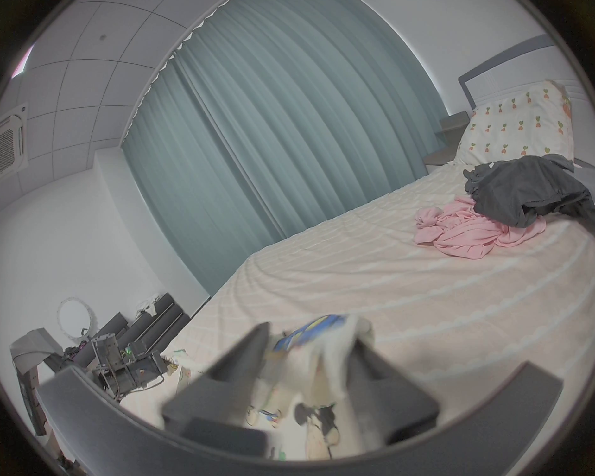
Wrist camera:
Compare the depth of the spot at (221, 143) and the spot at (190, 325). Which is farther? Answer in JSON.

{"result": "spot at (221, 143)"}

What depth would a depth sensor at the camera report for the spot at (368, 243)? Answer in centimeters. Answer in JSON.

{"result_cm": 55.5}

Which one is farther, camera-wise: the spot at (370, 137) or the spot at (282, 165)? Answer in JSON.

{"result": "spot at (282, 165)"}

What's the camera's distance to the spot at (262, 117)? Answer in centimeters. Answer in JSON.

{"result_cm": 110.3}

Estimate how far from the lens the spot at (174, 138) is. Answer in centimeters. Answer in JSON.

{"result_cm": 132.5}

